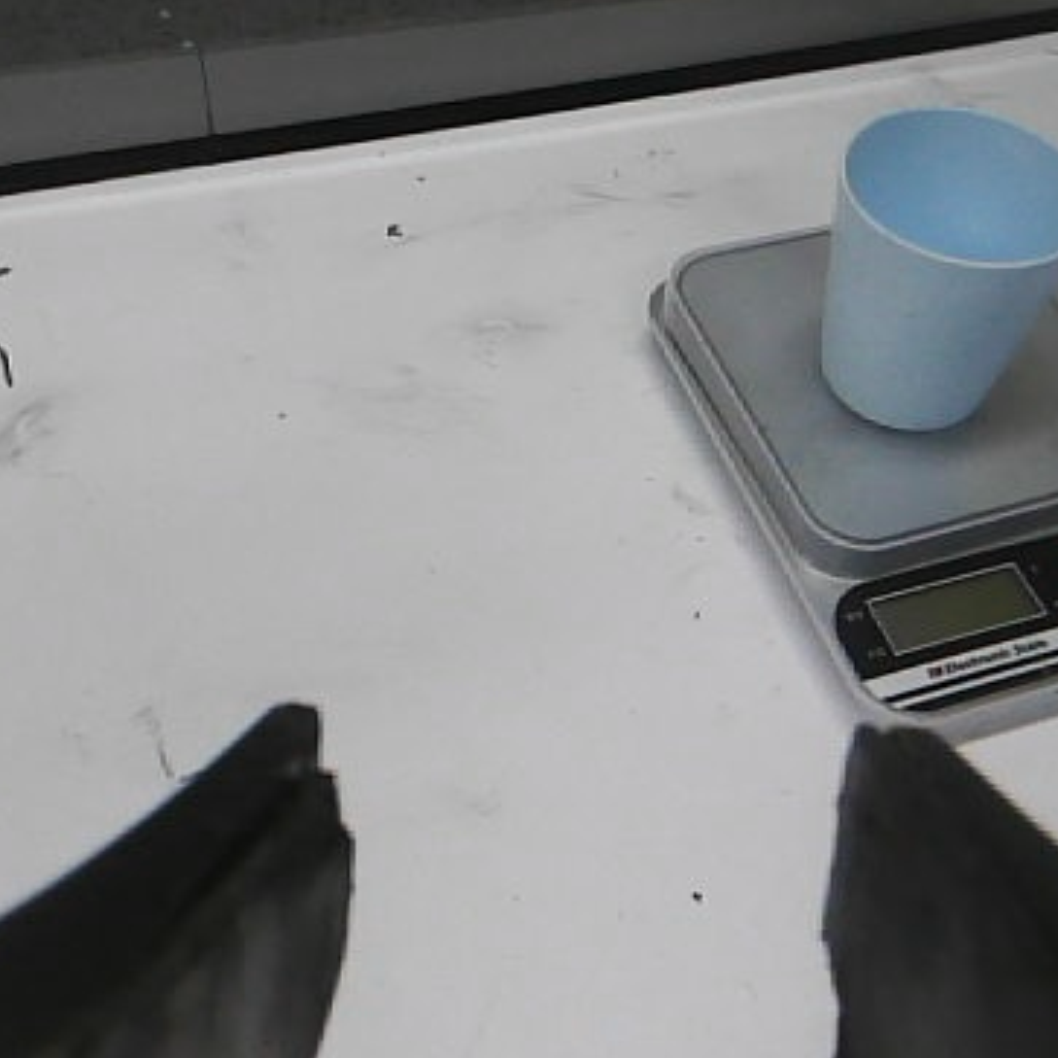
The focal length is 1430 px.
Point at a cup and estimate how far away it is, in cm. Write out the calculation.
Position in the image: (963, 214)
Opposite edges: (857, 410), (1002, 120)
Apparent span = √((1002 - 857)² + (410 - 120)²) = 324 px
Real span ≈ 10.0 cm
Distance from the camera = focal length · real span / apparent span = 1430 · 10.0 / 324 = 44.1 cm
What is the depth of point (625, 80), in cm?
64.9
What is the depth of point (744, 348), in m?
0.49
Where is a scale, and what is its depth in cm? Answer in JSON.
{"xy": [1009, 566], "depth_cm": 45.7}
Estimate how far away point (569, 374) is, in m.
0.53
